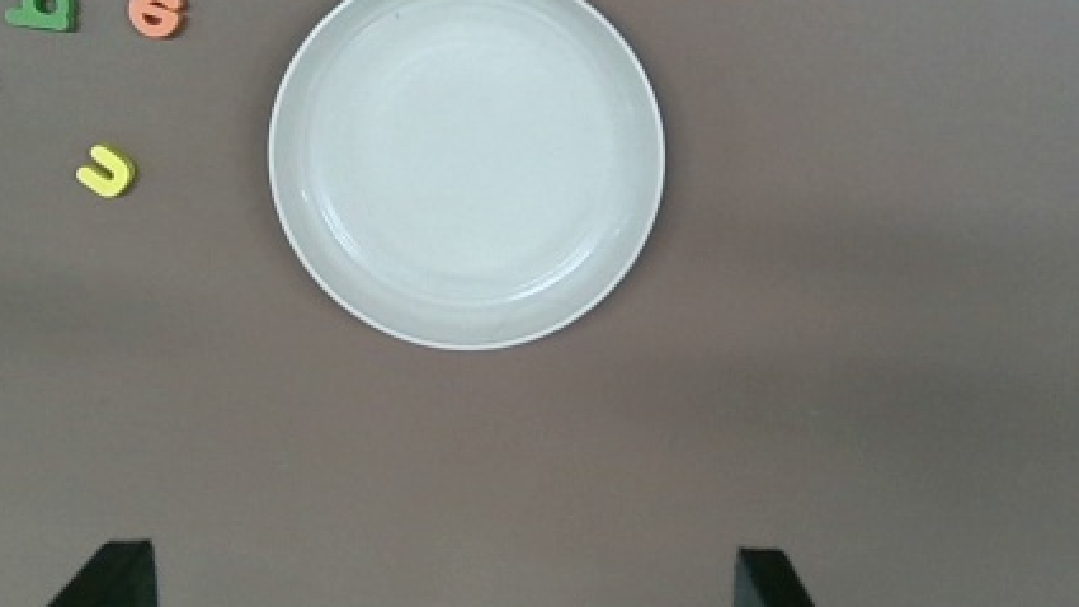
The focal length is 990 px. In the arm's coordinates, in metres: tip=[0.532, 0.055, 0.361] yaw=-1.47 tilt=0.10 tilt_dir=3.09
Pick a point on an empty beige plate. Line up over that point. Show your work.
Empty beige plate: pixel (465, 153)
Spot straight below the gripper: (502, 176)
Offset right in the image: about -0.020 m
Offset up in the image: about 0.013 m
Image right, in the arm's axes = (cos(yaw), sin(yaw)) = (cos(-1.47), sin(-1.47)) = (0.101, -0.995)
Image up, in the arm's axes = (-sin(yaw), cos(yaw)) = (0.995, 0.101)
Move = offset right * image right + offset up * image up = -0.020 * (0.101, -0.995) + 0.013 * (0.995, 0.101) = (0.011, 0.021) m
New position = tip + move = (0.532, 0.055) + (0.011, 0.021) = (0.543, 0.076) m
Distance to move = sqrt(0.011^2 + 0.021^2) = 0.024 m
Lined up to begin with (within 0.02 m)? 0.024 >= 0.02, so no
